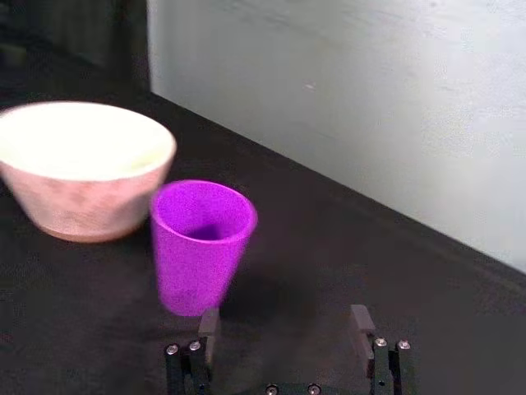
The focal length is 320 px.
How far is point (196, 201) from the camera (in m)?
0.24
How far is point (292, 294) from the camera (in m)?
0.29
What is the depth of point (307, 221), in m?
0.37
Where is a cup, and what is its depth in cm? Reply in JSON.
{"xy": [203, 221], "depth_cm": 24.4}
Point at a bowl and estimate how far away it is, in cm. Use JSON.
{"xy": [85, 164], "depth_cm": 31.9}
